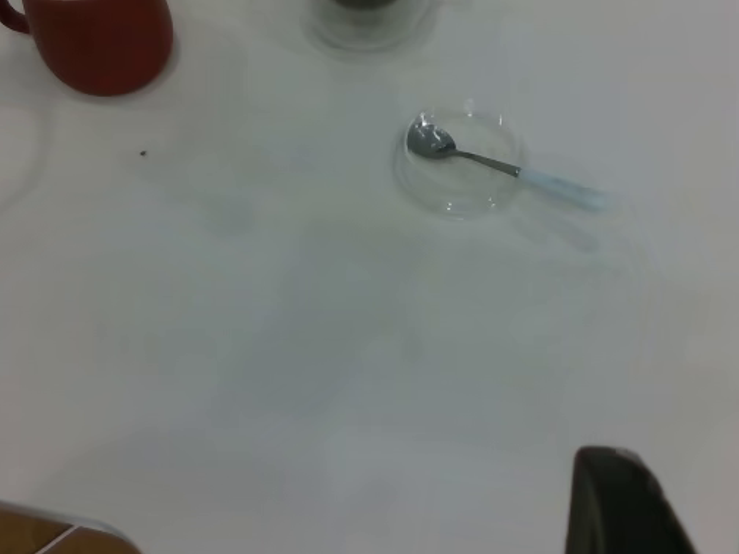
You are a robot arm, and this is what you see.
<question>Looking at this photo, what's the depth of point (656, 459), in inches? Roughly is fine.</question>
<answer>19in, roughly.</answer>
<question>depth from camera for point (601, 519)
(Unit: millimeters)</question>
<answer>It's roughly 103mm from the lens.</answer>
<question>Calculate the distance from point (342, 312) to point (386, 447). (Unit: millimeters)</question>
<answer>Roughly 86mm.</answer>
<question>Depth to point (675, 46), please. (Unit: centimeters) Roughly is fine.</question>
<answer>The camera is 63cm from point (675, 46).</answer>
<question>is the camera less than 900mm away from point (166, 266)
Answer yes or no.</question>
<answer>yes</answer>
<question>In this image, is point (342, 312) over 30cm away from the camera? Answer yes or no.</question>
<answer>yes</answer>
